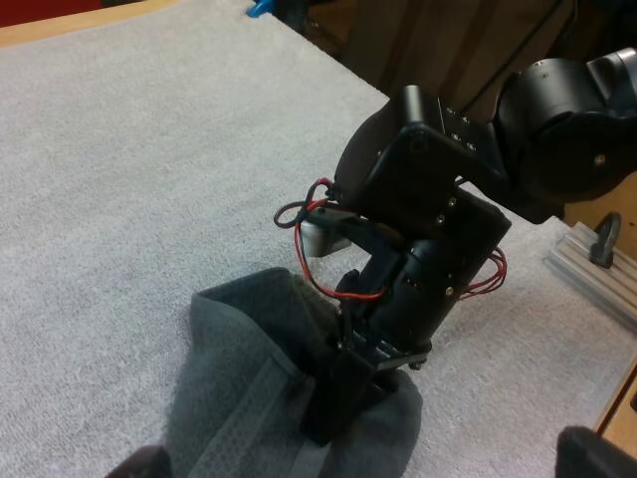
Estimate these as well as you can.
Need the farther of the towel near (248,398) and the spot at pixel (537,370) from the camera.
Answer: the spot at pixel (537,370)
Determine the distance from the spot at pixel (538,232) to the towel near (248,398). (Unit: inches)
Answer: 13.9 in
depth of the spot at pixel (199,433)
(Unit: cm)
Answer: 38.4 cm
